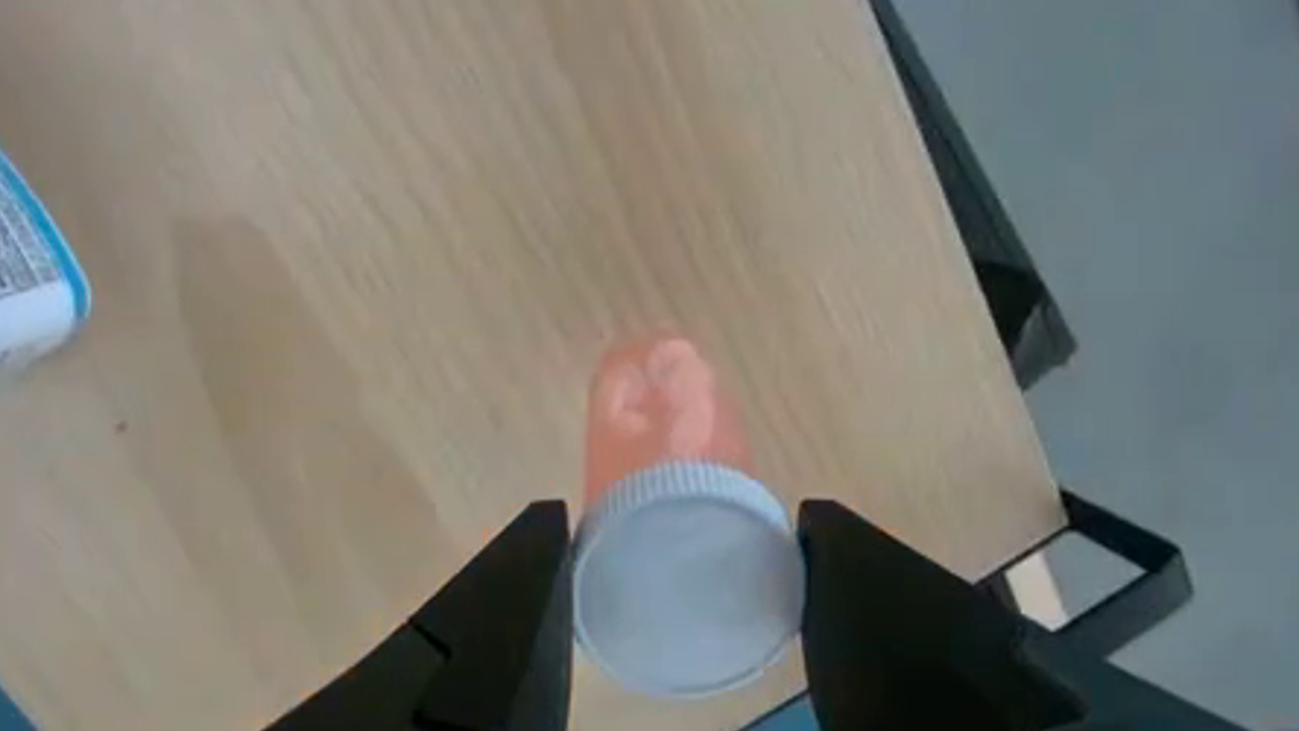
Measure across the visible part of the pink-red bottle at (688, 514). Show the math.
True size ≈ 2.1 cm
Edge pixels: (583, 514), (785, 514)
Size in pixels = 785 - 583 = 202 px
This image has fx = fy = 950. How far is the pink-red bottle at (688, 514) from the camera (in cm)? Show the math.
Distance = focal length * true size / size in pixels = 950 * 2.1 / 202 = 9.9 cm
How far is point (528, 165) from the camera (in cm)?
16.9
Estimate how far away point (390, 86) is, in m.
0.16
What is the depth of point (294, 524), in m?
0.17
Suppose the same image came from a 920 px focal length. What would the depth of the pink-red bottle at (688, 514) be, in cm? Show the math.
Distance = focal length * true size / size in pixels = 920 * 2.1 / 202 = 9.6 cm
